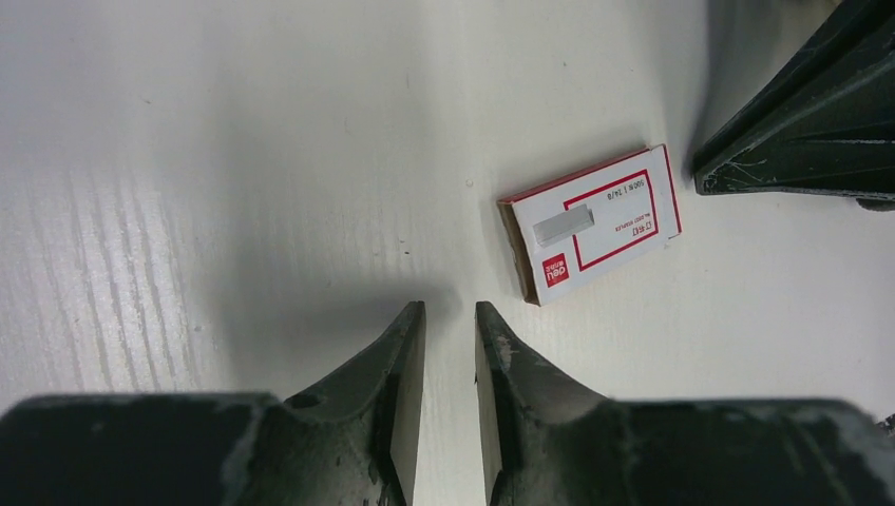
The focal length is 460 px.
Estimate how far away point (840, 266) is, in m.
0.27
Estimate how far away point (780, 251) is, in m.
0.24
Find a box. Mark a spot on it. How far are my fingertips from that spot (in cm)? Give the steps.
Where the fingertips would meet: pixel (448, 311), depth ≈ 14.9 cm
Box: pixel (586, 221), depth ≈ 16.6 cm
Ahead = object depth - fingertip depth = 16.6 - 14.9 = 1.7 cm
Right of the fingertips ≈ 5.0 cm
Down from the fingertips ≈ -3.1 cm
Distance = √(ahead² + right² + down²) = √(1.7² + 5.0² + (-3.1)²) = 6.1 cm
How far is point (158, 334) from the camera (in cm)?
12.0
